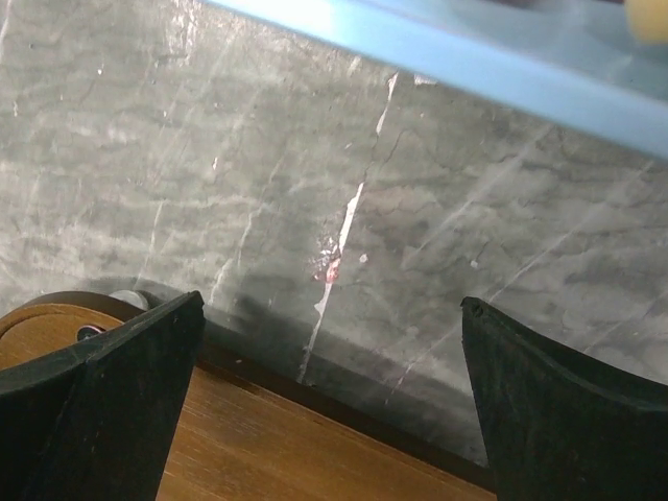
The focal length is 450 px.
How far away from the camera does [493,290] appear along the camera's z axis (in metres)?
0.148

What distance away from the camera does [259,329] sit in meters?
0.173

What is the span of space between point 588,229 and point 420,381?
7.8 centimetres

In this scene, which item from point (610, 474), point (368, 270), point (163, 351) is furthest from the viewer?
point (368, 270)

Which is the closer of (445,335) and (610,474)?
(610,474)

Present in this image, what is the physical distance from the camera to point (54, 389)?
0.077 m

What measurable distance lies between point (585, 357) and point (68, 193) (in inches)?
6.88

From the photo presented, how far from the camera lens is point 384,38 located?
5.3 centimetres

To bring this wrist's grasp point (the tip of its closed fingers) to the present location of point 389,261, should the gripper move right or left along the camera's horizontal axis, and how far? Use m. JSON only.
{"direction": "right", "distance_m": 0.020}

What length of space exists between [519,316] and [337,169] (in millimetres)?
77

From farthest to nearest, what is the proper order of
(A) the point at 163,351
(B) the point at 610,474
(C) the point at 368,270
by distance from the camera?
(C) the point at 368,270 > (A) the point at 163,351 > (B) the point at 610,474

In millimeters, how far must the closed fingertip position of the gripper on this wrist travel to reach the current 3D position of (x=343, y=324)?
18

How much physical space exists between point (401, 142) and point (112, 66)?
9.7cm

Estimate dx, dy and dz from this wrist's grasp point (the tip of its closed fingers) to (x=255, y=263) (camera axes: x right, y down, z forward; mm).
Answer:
(-26, -13, 14)

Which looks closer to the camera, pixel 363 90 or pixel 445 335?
pixel 363 90

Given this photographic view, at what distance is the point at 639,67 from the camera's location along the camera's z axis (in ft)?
0.383

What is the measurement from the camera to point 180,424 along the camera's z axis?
16.1 centimetres

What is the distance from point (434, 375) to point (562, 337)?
0.149 ft

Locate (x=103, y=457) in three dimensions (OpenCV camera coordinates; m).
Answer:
(-0.046, 0.042, 0.092)

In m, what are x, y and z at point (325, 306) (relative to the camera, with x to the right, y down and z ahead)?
(-0.003, 0.020, 0.163)

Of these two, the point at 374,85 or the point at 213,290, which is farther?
the point at 213,290

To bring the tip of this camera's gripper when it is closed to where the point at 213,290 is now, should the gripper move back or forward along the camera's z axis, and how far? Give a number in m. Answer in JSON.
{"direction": "forward", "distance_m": 0.022}

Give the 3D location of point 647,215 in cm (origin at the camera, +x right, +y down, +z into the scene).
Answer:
(9.3, -1.0, 13.0)

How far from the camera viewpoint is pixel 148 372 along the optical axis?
0.111 metres

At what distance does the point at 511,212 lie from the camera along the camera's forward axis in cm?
13.8

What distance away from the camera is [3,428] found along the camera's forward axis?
0.216 feet

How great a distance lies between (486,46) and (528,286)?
11.0cm
